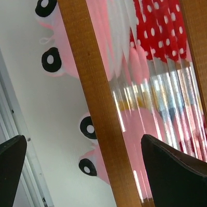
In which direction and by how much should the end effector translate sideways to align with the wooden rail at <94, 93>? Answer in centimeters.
right by 0.8 cm
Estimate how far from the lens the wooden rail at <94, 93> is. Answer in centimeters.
14.9 cm
